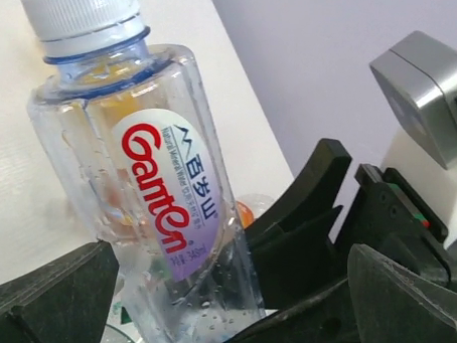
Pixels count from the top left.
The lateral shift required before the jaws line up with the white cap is 4 cm left.
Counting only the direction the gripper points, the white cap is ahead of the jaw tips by 3 cm.
